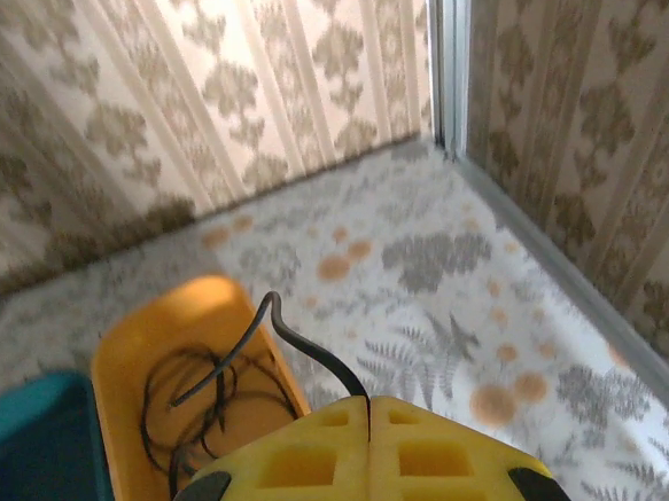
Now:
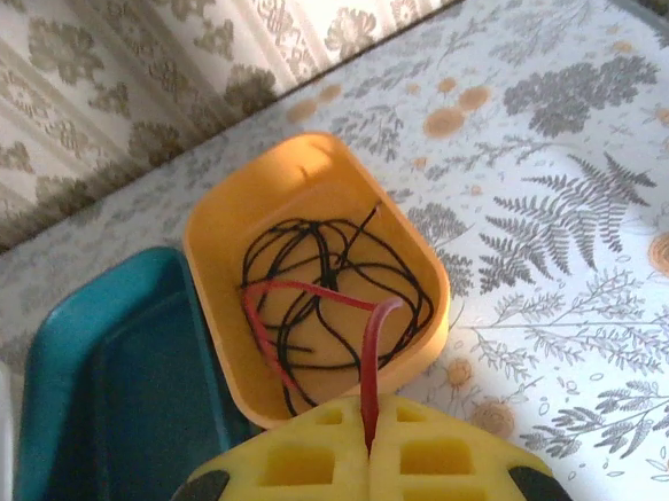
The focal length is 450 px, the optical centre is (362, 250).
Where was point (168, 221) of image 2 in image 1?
[76, 330]
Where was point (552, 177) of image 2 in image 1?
[410, 328]
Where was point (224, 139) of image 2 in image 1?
[141, 254]
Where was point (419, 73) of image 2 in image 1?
[319, 219]
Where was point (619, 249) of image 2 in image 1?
[450, 396]
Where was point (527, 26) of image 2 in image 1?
[406, 192]
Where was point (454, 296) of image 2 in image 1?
hidden
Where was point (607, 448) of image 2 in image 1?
out of view
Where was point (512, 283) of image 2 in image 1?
hidden
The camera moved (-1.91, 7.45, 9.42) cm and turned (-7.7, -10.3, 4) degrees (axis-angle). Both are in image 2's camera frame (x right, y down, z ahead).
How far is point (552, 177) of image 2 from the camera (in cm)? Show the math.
Match in image 1: (410, 328)
Lens distortion: small
Corrected for the turn = (410, 328) rotated by (7.7, 10.3, -4) degrees = (497, 262)
Shift in y = 262 − 177 = 85 px
Pixels from centre = 262 − 250 = 12 px
Depth = (focal length × move down − pixels from centre × move ahead) ÷ shift = (450 × 7.45 − 12 × 9.42) ÷ 85 = (3352.5 − 113.04) ÷ 85 = 3239.46 ÷ 85 = 38.1 cm
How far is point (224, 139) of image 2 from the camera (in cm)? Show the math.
Match in image 1: (141, 254)
Lens distortion: small
Corrected for the turn = (141, 254) rotated by (7.7, 10.3, -4) degrees = (232, 207)
Shift in y = 207 − 139 = 68 px
Pixels from centre = 207 − 250 = -43 px
Depth = (focal length × move down − pixels from centre × move ahead) ÷ shift = (450 × 7.45 − (-43) × 9.42) ÷ 68 = (3352.5 − (-405.06)) ÷ 68 = 3757.56 ÷ 68 = 55.3 cm
